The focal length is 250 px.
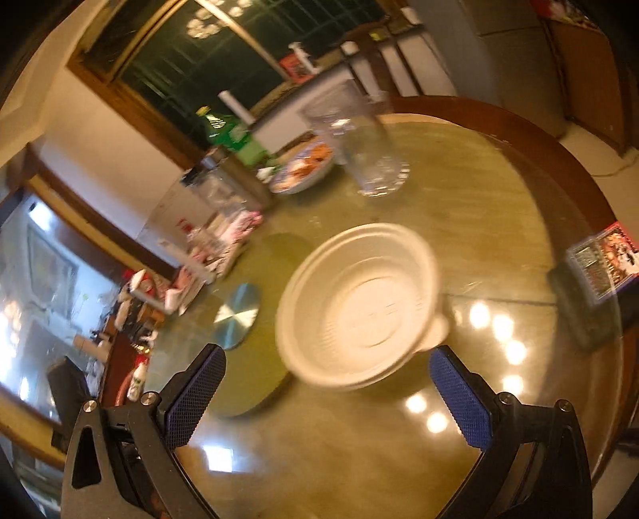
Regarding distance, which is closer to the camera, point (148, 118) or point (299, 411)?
point (299, 411)

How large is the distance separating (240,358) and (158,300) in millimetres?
423

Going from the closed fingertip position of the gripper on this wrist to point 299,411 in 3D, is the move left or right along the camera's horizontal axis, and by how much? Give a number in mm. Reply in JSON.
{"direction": "left", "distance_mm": 31}

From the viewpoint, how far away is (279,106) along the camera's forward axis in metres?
1.26

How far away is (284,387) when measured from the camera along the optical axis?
277 mm

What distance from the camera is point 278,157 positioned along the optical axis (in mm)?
815

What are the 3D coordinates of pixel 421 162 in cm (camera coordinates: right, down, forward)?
(15.4, -18.4, 34.9)

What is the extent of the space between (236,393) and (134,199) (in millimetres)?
1981

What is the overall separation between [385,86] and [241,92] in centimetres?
96.6

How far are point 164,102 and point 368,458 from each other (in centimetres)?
208.5

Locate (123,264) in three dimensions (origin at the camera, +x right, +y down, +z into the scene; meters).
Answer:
(-1.500, -0.076, 1.356)

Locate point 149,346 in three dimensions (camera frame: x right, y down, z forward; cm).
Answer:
(-61.4, 24.7, 66.4)

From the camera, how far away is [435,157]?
0.33m

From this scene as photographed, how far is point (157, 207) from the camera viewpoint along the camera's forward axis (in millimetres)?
1563

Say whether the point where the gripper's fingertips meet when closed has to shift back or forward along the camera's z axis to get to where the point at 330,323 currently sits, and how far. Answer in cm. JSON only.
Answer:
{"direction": "forward", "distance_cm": 12.0}

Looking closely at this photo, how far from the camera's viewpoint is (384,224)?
0.700 ft

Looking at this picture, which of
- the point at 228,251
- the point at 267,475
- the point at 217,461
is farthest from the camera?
the point at 228,251

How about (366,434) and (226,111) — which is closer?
(366,434)

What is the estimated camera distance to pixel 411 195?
1.060 ft

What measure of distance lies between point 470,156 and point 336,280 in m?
0.28

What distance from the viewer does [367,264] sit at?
0.24m

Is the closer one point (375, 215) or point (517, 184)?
point (517, 184)

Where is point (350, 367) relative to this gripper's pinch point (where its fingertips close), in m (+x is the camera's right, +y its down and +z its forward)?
(0.020, 0.046, 0.079)

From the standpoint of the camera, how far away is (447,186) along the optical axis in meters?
0.29

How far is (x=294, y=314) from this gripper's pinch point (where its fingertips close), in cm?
10.9

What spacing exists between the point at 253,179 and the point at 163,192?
152.2 cm

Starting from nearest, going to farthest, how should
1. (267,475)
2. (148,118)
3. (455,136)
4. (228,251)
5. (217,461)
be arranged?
(267,475) → (217,461) → (455,136) → (228,251) → (148,118)
